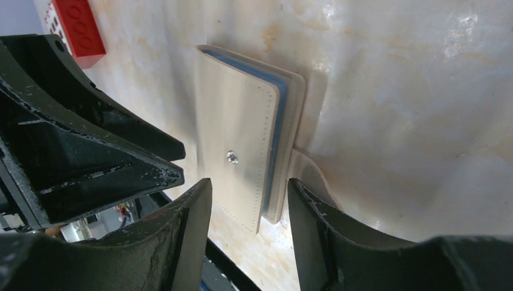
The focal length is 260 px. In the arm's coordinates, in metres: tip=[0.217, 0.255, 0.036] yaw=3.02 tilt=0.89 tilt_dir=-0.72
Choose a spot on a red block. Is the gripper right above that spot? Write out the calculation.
Red block: at (82, 39)
Going straight down, the gripper lands at: (254, 181)
Gap right in the image: about -0.270 m
Gap up in the image: about 0.070 m
Image right, in the arm's axes = (cos(yaw), sin(yaw)) = (cos(3.02), sin(3.02)) = (-0.993, 0.121)
Image up, in the arm's axes = (-sin(yaw), cos(yaw)) = (-0.121, -0.993)
Move = gap right * image right + gap up * image up = -0.270 * (-0.993, 0.121) + 0.070 * (-0.121, -0.993) = (0.260, -0.102) m
New position = tip + move = (0.217, 0.255) + (0.260, -0.102) = (0.477, 0.153) m
Length of the move = sqrt(0.260^2 + (-0.102)^2) = 0.279 m
Lined up (within 0.02 m)? 0.279 >= 0.02, so no
